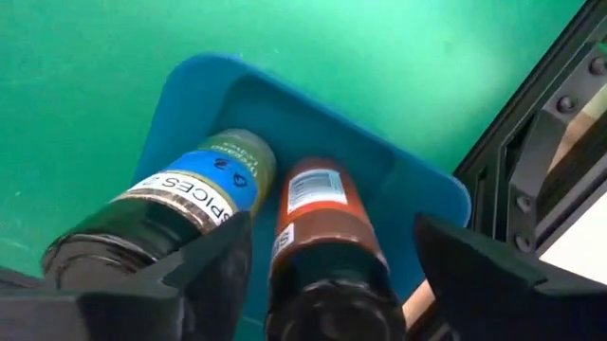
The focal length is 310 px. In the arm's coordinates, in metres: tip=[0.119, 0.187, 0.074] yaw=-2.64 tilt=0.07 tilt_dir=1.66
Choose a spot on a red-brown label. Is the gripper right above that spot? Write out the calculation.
Red-brown label: at (321, 223)
Spot straight below the gripper: (335, 224)
Offset right in the image ~ -0.005 m
Offset up in the image ~ 0.008 m
Image right, in the arm's axes = (cos(yaw), sin(yaw)) = (cos(-2.64), sin(-2.64)) = (-0.877, -0.481)
Image up, in the arm's axes = (-sin(yaw), cos(yaw)) = (0.481, -0.877)
Move = offset right * image right + offset up * image up = -0.005 * (-0.877, -0.481) + 0.008 * (0.481, -0.877) = (0.008, -0.005) m
Goal = tip + move = (0.119, 0.187) + (0.008, -0.005) = (0.127, 0.182) m
Distance to move = sqrt(0.008**2 + (-0.005)**2) = 0.009 m
Lined up (within 0.02 m)? 0.009 < 0.02, so yes
